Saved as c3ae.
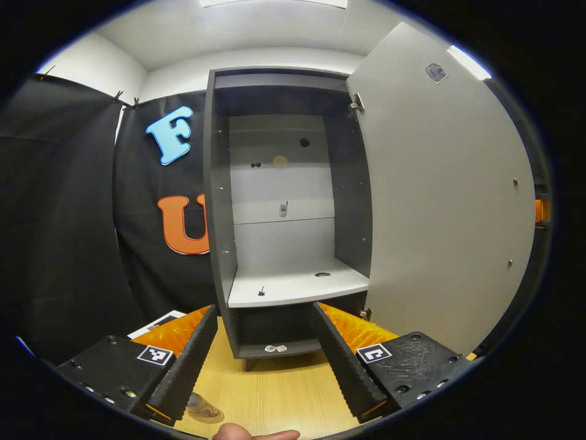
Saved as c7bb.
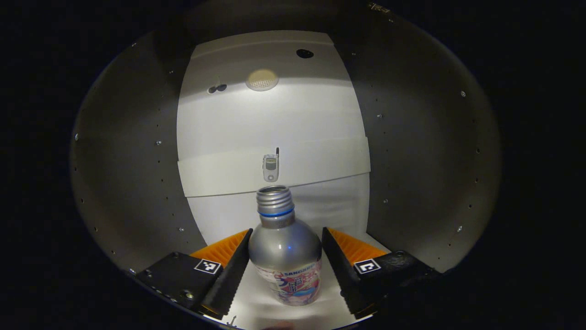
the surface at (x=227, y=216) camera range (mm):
214
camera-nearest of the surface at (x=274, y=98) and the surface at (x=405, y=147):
surface at (x=405, y=147)
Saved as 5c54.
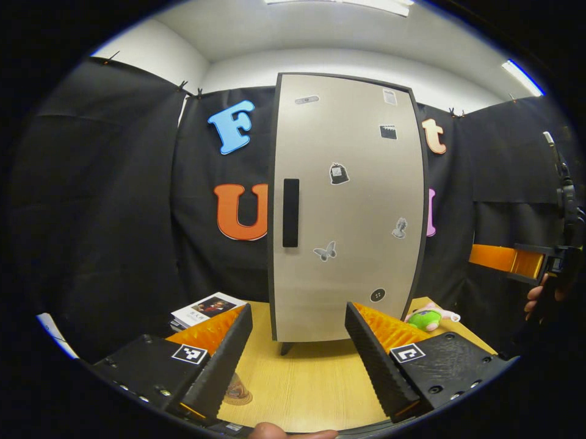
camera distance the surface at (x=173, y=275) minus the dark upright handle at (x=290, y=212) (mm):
414
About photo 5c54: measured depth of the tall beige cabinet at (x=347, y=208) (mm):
376
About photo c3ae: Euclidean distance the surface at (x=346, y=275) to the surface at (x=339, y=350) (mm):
429
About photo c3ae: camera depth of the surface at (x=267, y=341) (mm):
420
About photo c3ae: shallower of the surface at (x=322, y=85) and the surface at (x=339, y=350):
surface at (x=339, y=350)
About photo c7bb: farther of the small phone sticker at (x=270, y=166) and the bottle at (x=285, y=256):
small phone sticker
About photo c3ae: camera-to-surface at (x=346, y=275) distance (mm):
486
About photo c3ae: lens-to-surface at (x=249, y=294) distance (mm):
389
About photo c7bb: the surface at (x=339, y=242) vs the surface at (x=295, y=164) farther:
surface at (x=295, y=164)
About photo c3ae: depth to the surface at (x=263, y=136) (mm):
604
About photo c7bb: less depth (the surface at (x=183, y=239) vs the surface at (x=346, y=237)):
surface at (x=346, y=237)
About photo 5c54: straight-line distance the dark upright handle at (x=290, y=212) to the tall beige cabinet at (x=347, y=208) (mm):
113
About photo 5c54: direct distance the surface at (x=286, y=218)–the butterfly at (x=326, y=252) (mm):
114
